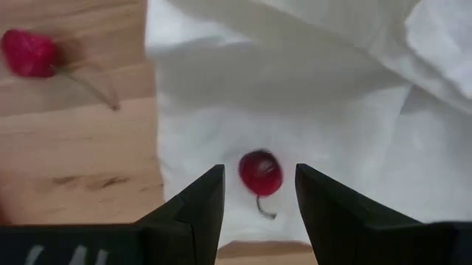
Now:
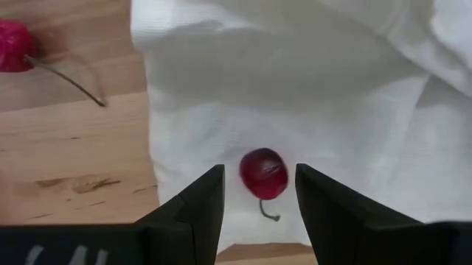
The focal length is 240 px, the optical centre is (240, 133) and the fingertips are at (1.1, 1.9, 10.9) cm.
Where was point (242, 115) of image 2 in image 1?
[241, 118]
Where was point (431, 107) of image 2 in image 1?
[414, 113]
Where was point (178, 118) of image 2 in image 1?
[183, 121]
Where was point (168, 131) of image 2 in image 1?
[174, 133]
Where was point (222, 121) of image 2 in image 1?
[223, 124]
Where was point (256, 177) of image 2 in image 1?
[254, 175]
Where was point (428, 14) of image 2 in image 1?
[403, 32]
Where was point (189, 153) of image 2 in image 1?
[193, 153]
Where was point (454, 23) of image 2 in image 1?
[429, 41]
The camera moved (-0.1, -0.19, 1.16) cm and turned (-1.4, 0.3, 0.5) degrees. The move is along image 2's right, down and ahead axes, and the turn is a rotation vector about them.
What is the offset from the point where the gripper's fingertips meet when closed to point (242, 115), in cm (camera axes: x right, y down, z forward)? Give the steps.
In image 1: (241, 118)
Lens distortion: small
Corrected for the turn = (241, 118) rotated by (1.4, -0.3, -0.5) degrees = (240, 112)
Disparity in y = 112 - 115 = -3 px, too small to triangulate
Depth by eye ≈ 10.9 cm
Right of the camera = (x - centre x) * depth / focal length = (242 - 240) * 10.9 / 240 = 0.1 cm
Down from the camera = (y - centre y) * depth / focal length = (115 - 133) * 10.9 / 240 = -0.8 cm
From the fingertips = (right, down, depth) - fingertips = (0.1, -0.8, 10.9) - (1.1, 1.9, 10.9) = (-1.0, -2.7, 0.0) cm
Between the fingers? no
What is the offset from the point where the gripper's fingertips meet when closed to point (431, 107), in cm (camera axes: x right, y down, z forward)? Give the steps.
In image 1: (414, 113)
Lens distortion: small
Corrected for the turn = (414, 113) rotated by (1.4, -0.3, -0.5) degrees = (412, 106)
Disparity in x = 412 - 431 = -19 px
Pixels from centre = 412 - 240 = 172 px
Depth = (focal length * move right - pixels from centre * move ahead) / disparity = (240 * (-0.1) - 172 * 1.16) / (-19) = (-24 - 199.52) / (-19) = -223.52 / (-19) = 11.8 cm
Right of the camera = (x - centre x) * depth / focal length = (431 - 240) * 11.8 / 240 = 9.4 cm
Down from the camera = (y - centre y) * depth / focal length = (107 - 133) * 11.8 / 240 = -1.3 cm
From the fingertips = (right, down, depth) - fingertips = (9.4, -1.3, 11.8) - (1.1, 1.9, 10.9) = (8.3, -3.2, 0.9) cm
Between the fingers? no
